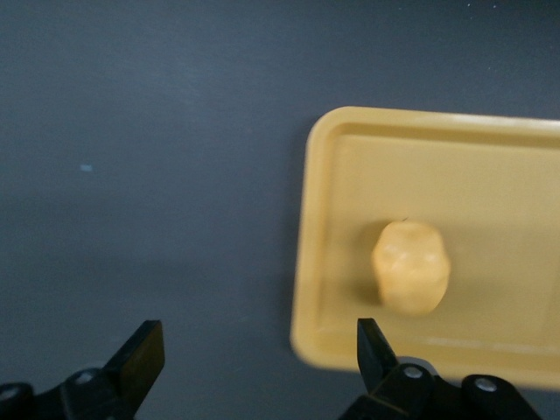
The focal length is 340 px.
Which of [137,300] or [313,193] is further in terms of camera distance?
[137,300]

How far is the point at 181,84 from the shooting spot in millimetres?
336

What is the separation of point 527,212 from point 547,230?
2.9cm

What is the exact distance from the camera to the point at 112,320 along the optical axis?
390mm

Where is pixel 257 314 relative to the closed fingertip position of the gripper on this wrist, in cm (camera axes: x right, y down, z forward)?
(-1.8, 5.1, 21.6)

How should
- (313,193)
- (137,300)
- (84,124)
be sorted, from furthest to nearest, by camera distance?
1. (137,300)
2. (84,124)
3. (313,193)

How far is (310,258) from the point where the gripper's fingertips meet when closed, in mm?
178

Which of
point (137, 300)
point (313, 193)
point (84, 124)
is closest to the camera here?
point (313, 193)

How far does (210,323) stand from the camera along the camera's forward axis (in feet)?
1.262

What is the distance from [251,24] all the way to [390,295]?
0.290 meters

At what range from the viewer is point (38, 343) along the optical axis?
1.316ft

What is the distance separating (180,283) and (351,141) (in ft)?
0.783

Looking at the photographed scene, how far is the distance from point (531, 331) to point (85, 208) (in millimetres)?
502

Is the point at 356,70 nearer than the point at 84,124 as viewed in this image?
Yes

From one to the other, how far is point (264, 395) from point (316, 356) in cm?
9.7

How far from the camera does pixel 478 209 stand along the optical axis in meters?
0.342

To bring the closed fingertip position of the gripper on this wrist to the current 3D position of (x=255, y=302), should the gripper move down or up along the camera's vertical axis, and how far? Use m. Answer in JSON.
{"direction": "down", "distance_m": 0.036}

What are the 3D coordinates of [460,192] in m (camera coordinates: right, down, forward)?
(0.179, -0.022, 0.340)

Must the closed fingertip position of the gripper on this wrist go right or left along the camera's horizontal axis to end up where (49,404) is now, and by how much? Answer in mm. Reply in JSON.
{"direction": "left", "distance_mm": 59}

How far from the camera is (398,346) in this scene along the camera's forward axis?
370 mm

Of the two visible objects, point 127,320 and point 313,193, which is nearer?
point 313,193

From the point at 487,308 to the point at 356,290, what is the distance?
0.467 ft

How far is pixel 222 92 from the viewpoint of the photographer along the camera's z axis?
13.20 inches

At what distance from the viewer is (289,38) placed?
0.323 m

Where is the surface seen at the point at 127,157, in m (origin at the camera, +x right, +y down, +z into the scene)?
(-0.162, -0.058, 0.353)

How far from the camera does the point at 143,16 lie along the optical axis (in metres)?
0.325

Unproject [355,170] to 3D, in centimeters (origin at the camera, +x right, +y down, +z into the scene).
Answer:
(7.3, -4.4, 34.1)
